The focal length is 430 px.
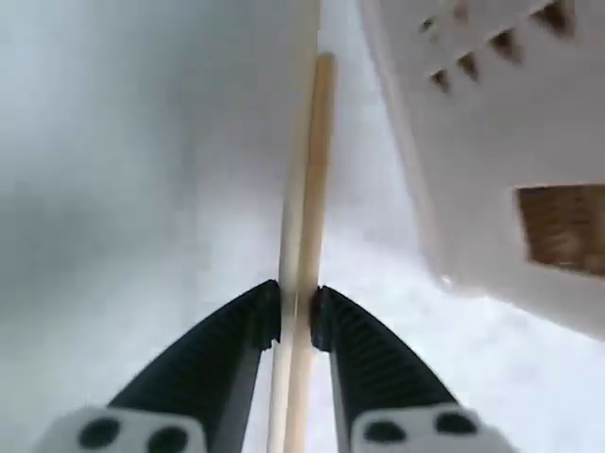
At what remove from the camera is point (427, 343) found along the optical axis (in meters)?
0.18

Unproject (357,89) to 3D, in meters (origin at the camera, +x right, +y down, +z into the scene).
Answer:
(0.017, -0.054, 0.166)

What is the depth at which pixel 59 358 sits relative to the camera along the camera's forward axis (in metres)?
0.15

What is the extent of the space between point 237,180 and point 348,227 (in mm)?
47

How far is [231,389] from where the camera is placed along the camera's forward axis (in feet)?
0.29

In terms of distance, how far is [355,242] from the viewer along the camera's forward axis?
0.17 m

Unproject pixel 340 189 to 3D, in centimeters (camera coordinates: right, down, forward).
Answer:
(1.1, -1.5, 16.8)

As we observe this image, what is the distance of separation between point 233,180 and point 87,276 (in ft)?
0.20

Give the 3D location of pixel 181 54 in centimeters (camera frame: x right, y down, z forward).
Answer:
(-4.7, -6.2, 15.3)

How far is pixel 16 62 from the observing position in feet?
0.47

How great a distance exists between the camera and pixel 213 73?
155mm

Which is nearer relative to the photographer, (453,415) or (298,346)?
(453,415)

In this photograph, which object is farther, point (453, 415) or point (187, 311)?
point (187, 311)

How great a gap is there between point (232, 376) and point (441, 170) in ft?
0.34

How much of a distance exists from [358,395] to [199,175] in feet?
0.34

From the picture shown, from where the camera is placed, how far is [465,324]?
18.3 centimetres

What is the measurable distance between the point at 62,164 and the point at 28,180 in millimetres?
12

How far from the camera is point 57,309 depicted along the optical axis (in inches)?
5.97

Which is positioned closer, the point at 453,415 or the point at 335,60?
the point at 453,415

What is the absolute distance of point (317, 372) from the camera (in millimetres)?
171
